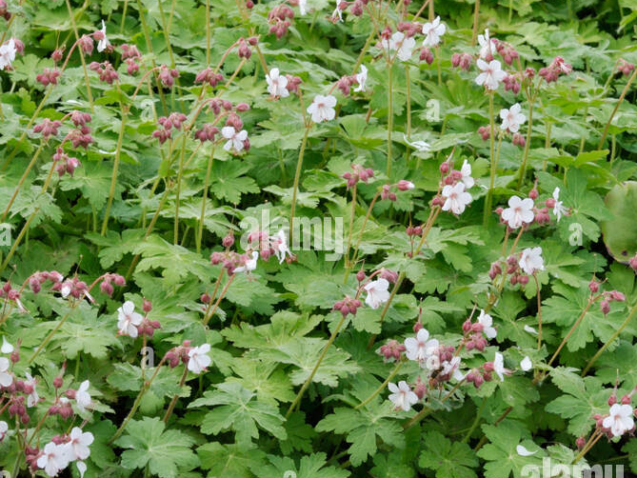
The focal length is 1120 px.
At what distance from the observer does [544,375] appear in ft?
11.3

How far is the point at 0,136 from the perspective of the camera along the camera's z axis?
12.4 ft

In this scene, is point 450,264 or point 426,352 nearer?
point 426,352

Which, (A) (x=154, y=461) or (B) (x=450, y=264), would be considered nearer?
(A) (x=154, y=461)

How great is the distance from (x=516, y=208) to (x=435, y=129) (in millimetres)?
1007

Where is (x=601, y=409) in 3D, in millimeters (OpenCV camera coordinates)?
(829, 502, 3304)

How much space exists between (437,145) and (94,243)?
1200 mm

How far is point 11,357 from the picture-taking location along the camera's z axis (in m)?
2.81

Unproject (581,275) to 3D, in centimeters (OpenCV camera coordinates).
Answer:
(87, 12, 376)

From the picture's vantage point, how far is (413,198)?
3913 millimetres

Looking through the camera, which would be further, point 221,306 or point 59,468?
point 221,306

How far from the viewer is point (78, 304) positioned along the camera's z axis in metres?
3.24

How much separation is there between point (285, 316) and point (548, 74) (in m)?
1.13

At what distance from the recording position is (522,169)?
3.86 meters

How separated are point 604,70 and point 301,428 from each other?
2114mm

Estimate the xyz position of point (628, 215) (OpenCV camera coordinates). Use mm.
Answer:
(1066, -79, 3896)

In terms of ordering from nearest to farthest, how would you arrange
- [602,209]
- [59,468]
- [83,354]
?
[59,468]
[83,354]
[602,209]

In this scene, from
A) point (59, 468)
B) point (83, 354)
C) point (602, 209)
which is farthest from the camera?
point (602, 209)

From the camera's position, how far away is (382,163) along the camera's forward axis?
13.1ft

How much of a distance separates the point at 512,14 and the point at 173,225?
2026 millimetres

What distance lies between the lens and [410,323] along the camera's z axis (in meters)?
3.51

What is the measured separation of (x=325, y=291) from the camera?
3.40 meters

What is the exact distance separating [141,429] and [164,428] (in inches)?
2.5
